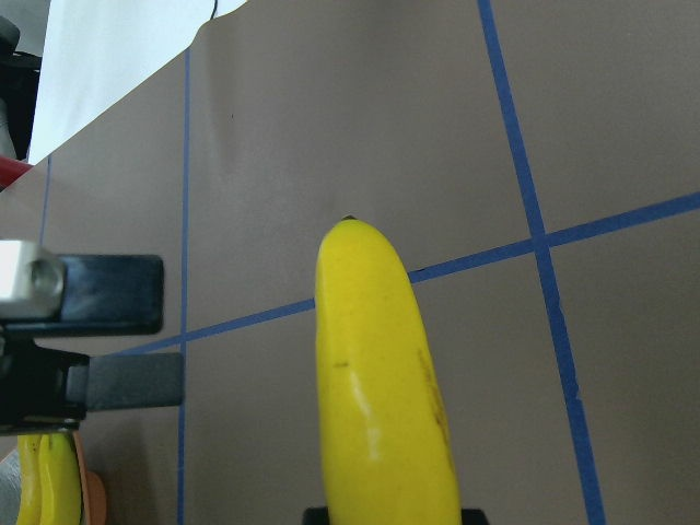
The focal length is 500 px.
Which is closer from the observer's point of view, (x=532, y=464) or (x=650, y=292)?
(x=650, y=292)

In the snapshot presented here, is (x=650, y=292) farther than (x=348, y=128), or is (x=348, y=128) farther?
(x=348, y=128)

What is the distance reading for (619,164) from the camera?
0.329m

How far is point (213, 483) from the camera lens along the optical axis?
49.5 centimetres

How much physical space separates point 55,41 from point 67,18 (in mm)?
69

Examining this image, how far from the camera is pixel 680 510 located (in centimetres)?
27.6

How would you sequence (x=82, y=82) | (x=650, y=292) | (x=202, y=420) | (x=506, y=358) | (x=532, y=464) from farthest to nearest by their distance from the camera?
(x=82, y=82) → (x=202, y=420) → (x=506, y=358) → (x=532, y=464) → (x=650, y=292)

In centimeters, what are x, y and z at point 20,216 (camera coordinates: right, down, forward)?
(-61.4, -8.3, 93.5)

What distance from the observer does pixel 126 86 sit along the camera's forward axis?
1011 mm

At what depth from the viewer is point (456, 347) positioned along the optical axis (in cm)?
37.3

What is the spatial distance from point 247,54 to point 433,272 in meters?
0.376

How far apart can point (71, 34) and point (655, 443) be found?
1.460 meters

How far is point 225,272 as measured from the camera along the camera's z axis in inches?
21.56

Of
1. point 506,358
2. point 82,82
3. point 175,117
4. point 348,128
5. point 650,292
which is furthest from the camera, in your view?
point 82,82

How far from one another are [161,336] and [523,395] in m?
0.425

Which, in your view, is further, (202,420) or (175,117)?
(175,117)

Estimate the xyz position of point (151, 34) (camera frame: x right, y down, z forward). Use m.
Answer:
(-0.392, -0.446, 0.992)

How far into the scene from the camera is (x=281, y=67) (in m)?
0.557

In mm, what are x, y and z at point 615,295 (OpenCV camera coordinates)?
(166, 22, 316)

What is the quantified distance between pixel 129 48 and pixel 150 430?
81.8 centimetres

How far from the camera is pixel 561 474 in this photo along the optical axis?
315mm

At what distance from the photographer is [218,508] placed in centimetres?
48.6

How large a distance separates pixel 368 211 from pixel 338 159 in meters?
0.069
